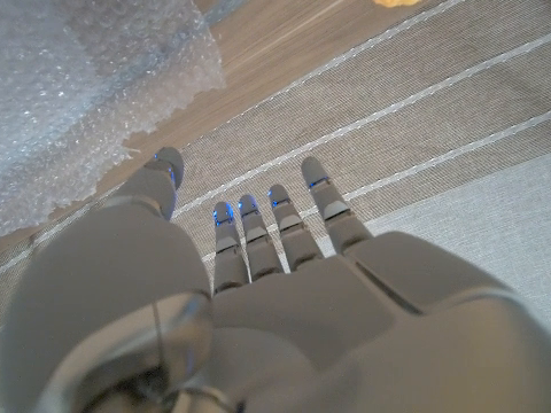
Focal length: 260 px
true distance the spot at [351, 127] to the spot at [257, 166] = 182 millimeters.
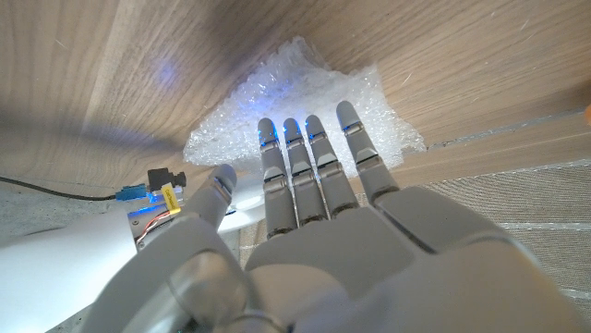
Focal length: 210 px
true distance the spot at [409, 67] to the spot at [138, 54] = 203 millimeters.
